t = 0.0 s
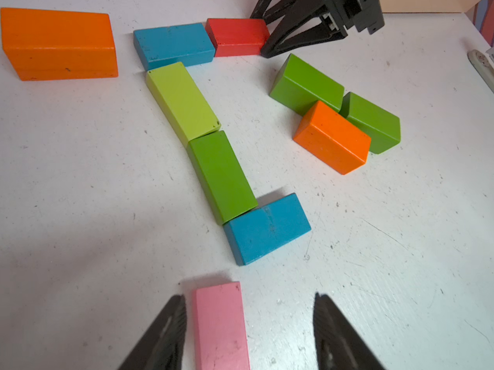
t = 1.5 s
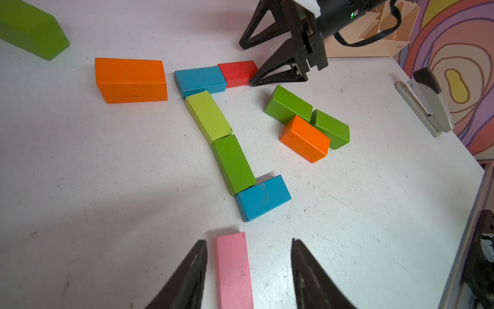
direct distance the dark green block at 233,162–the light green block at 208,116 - 6.0 centimeters
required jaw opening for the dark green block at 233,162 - 3.1 centimeters
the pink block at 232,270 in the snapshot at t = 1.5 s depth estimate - 15.3 centimeters
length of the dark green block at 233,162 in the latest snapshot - 6.0 centimeters
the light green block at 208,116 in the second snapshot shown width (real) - 3.2 centimeters
